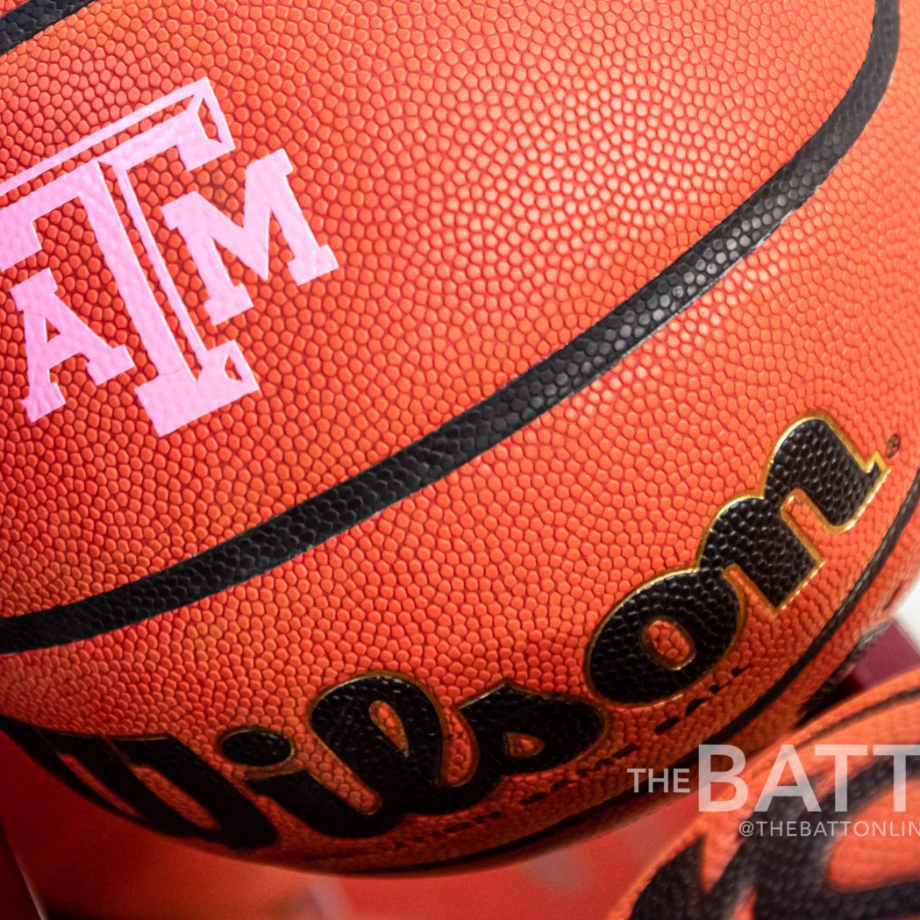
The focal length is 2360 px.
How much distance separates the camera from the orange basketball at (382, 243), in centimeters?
Somewhere near 42.9 centimeters.
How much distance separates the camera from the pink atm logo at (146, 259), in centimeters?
Somewhere near 43.4 centimeters.
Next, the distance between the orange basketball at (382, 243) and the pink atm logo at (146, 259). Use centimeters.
Just about 4.3 centimeters.
